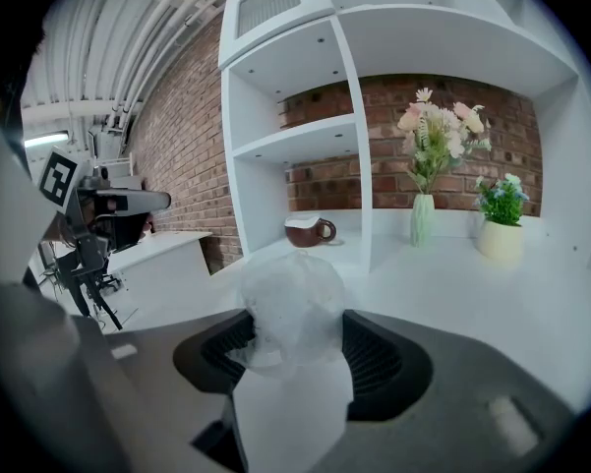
the depth at the surface at 185,289 (inches)? Answer in a sentence.
=> The camera is 28.2in from the surface at 185,289.
Is it the surface at 422,310 or the surface at 379,164 that's farther from the camera? Answer in a sentence.
=> The surface at 379,164 is the farther one.
Please report the distance between the lens and the surface at 202,224. Use inches. Answer in a sentence.
=> I'd say 37.6in.
Along the viewing direction, how far away is the surface at 419,312 (inches)? Answer in a sentence.
=> That's 5.4in.
Could you work out the distance between the surface at 419,312 and the surface at 369,197 (inches)? Tell me briefly.
=> 6.7in
Camera-to-surface at 369,197 range (inches)? Tell me briefly.
=> Around 8.0in.
